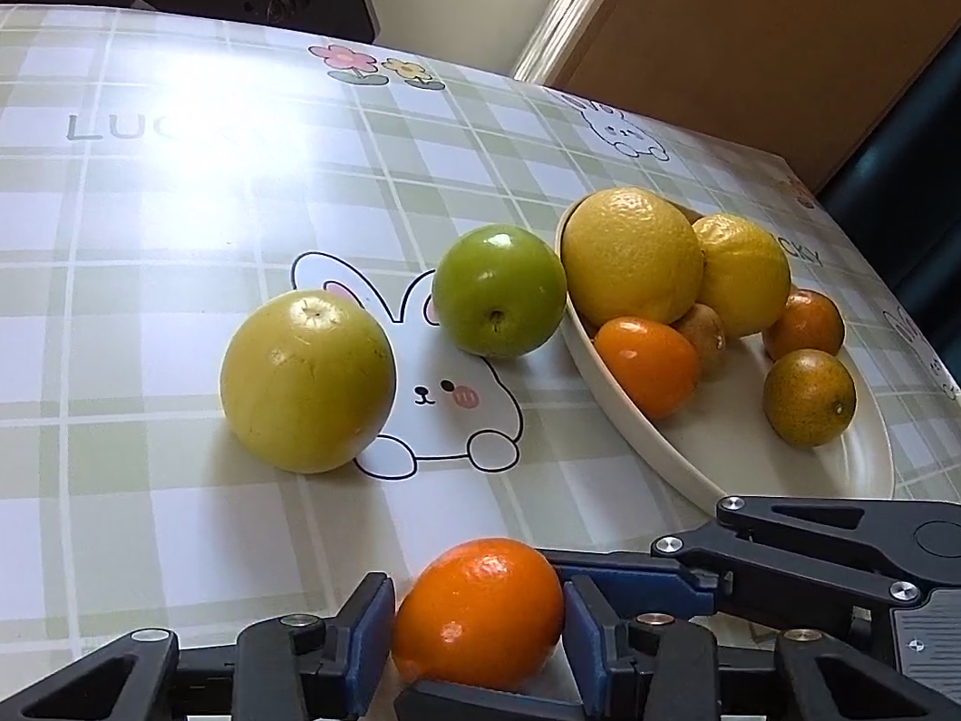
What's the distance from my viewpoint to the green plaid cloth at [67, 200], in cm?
19.3 centimetres.

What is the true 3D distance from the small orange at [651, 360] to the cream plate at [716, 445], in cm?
5.7 centimetres.

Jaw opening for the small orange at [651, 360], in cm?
3.7 centimetres.

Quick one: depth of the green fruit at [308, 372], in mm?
150 millimetres.

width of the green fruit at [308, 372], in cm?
4.5 centimetres.

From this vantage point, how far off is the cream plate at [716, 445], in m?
0.257 metres.

